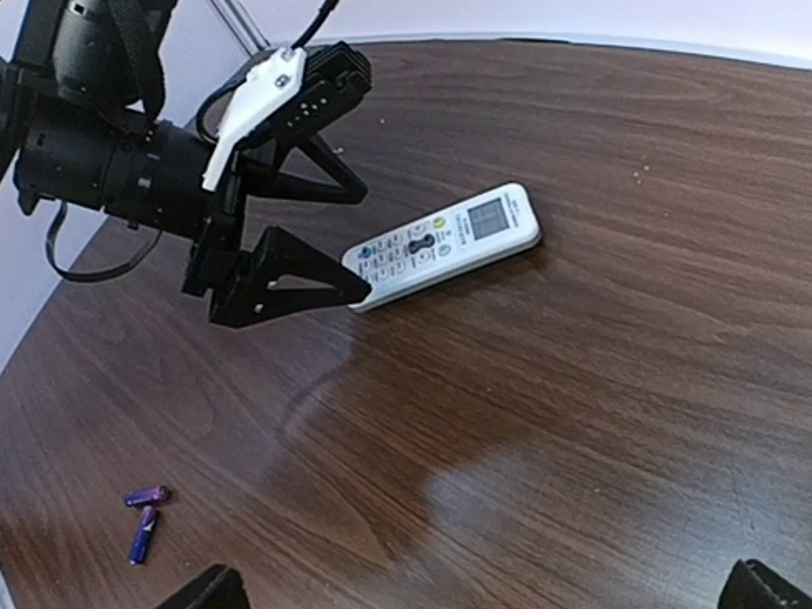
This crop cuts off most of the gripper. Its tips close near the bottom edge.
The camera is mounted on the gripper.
**Question:** how far do the fingers have to go forward to get to the remote control at (493, 225)
**Answer:** 27.1 cm

**Question:** how far is the remote control at (493, 225) off the gripper centerline, left or right?
**Answer:** 0.7 cm to the right

